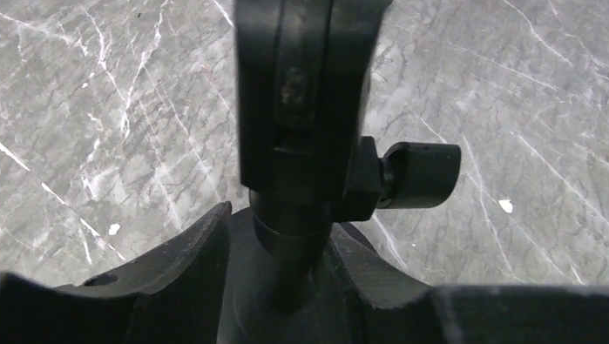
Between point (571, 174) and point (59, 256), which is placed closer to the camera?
point (59, 256)

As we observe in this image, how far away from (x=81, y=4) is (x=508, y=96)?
35.7 centimetres

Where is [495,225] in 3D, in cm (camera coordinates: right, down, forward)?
(11.7, 3.3, 23.7)

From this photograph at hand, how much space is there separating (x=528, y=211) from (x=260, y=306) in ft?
0.585

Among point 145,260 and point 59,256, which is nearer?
point 145,260

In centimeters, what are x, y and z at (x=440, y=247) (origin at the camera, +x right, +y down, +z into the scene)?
(8.1, 4.5, 22.8)

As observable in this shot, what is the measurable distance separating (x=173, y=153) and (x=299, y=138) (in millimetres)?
195

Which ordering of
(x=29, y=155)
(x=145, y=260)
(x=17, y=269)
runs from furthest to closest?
1. (x=29, y=155)
2. (x=17, y=269)
3. (x=145, y=260)

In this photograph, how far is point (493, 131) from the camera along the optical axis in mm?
272

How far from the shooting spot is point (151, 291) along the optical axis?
0.065m

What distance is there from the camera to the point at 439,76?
0.965ft

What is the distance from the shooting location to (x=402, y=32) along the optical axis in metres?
0.316

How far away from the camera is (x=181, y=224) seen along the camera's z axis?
0.225 metres

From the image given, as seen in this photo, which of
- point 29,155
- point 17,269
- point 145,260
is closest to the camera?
point 145,260

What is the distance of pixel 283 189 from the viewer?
0.263ft

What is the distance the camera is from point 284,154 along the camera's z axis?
0.246 ft

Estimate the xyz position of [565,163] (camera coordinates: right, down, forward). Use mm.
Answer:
(177, -6, 263)

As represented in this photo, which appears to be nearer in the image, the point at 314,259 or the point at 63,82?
the point at 314,259

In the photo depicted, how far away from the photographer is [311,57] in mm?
63

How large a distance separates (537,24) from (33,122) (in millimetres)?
408

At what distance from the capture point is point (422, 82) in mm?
290

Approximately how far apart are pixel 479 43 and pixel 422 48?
0.161 feet

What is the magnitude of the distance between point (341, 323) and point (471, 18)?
33.4cm
